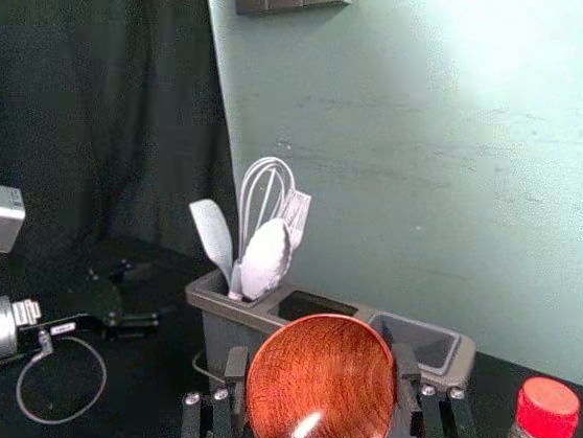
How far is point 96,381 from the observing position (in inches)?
19.06

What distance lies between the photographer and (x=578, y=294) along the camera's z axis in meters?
0.714

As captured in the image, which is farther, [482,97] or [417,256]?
[417,256]

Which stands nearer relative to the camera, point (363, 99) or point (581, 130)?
point (581, 130)

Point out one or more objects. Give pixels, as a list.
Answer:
- bowl (319, 382)

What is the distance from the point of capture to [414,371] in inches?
5.82

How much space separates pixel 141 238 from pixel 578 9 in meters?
0.944

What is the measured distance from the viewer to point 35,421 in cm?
43.2

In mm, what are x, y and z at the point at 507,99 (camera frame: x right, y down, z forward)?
(364, -201, 685)

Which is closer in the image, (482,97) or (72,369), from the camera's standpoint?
(72,369)

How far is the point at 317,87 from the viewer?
0.874 meters

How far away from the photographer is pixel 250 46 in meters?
0.936

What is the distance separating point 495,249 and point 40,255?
88.5 cm

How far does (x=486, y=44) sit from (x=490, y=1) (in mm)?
65

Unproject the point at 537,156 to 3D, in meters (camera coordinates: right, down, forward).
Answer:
(0.415, -0.106, 0.686)

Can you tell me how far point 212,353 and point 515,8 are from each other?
681mm

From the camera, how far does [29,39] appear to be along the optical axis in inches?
28.01

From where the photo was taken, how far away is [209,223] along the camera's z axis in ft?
1.234
